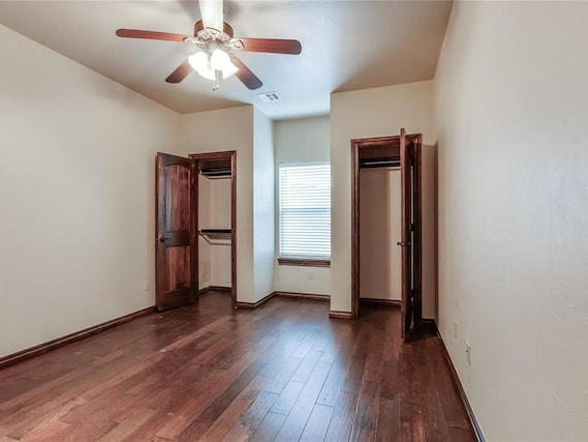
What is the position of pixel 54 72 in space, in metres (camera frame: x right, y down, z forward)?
(-2.20, -1.35, 2.92)

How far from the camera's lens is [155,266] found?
4.11m

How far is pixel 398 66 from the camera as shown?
3233mm

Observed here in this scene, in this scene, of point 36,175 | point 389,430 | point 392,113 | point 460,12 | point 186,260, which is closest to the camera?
point 389,430

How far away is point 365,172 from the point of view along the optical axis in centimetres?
448

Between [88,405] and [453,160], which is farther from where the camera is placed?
[453,160]

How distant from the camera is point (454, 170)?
2.40 meters

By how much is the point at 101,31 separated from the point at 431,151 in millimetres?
3271

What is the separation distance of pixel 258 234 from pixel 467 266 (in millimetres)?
2887

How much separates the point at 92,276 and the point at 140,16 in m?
2.48

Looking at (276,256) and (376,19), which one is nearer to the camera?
(376,19)

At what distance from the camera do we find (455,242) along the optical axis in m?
2.34

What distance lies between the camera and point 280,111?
4490 millimetres

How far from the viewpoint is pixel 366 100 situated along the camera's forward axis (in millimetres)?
3784

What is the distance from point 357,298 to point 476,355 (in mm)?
2061

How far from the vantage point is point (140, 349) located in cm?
291

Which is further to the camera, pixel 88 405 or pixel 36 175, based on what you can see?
pixel 36 175

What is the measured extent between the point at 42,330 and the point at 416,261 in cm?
364

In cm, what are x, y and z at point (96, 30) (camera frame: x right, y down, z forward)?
(-160, -154, 259)

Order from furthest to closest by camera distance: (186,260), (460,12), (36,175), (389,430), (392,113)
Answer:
1. (186,260)
2. (392,113)
3. (36,175)
4. (460,12)
5. (389,430)

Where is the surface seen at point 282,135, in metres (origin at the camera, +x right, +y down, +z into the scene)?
(-0.17, -1.31, 4.91)

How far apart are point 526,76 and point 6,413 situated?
3.12 m

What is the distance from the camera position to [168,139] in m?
4.44
